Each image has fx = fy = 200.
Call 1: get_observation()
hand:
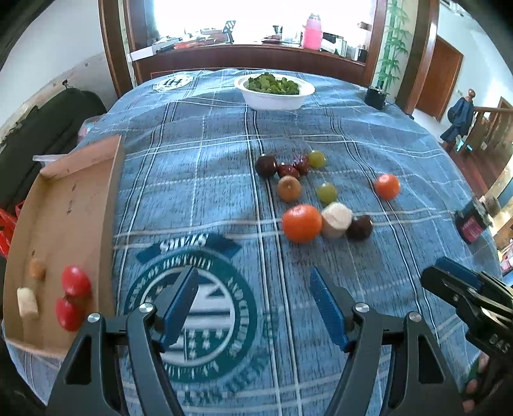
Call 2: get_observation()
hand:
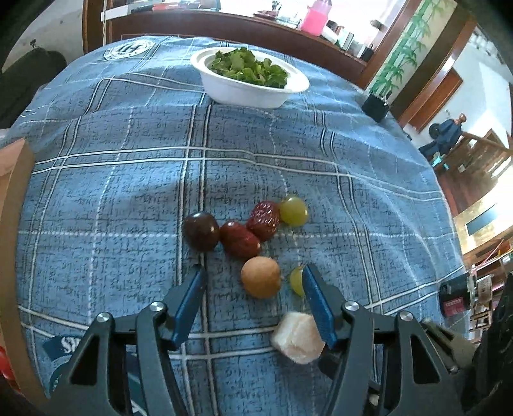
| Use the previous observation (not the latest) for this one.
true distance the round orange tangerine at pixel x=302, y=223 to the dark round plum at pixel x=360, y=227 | 6.3cm |
